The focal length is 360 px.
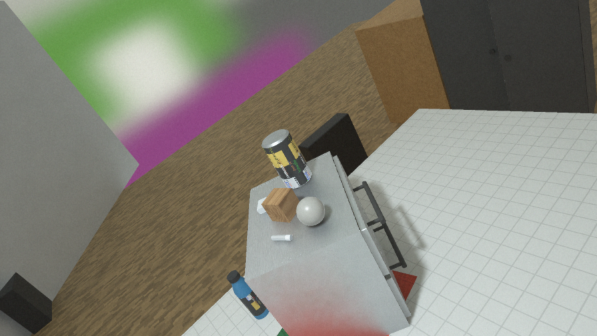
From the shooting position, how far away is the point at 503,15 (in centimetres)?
165.4

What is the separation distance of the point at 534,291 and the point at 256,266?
0.509 m

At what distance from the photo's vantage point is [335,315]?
2.252 ft

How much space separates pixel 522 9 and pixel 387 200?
1.233 m

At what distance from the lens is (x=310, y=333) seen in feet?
2.311

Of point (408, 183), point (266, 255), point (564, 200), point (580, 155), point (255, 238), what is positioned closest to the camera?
point (266, 255)

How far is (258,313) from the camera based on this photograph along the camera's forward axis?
904 mm

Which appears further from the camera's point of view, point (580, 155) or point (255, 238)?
point (580, 155)

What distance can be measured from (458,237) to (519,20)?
1.326 meters

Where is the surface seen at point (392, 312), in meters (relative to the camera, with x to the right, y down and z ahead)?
(0.181, 0.277, 0.696)

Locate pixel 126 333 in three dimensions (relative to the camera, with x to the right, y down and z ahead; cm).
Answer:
(-108.5, 103.8, 227.8)

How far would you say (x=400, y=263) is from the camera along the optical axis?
761 mm

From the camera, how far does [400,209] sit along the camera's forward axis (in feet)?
3.287

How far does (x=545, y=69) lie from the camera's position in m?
1.743

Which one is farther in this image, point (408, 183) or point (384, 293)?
point (408, 183)

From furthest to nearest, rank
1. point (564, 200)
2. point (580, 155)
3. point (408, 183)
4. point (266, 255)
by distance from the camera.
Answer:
point (408, 183) > point (580, 155) > point (564, 200) > point (266, 255)

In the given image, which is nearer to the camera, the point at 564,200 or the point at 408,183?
the point at 564,200

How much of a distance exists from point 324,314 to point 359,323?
0.077 metres

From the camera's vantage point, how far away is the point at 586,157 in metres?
0.852

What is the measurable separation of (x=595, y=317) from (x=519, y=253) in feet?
0.553

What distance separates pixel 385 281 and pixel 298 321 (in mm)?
182

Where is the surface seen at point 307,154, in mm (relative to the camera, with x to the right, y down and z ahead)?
(50, -75, 1996)

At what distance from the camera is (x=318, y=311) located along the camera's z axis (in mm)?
676
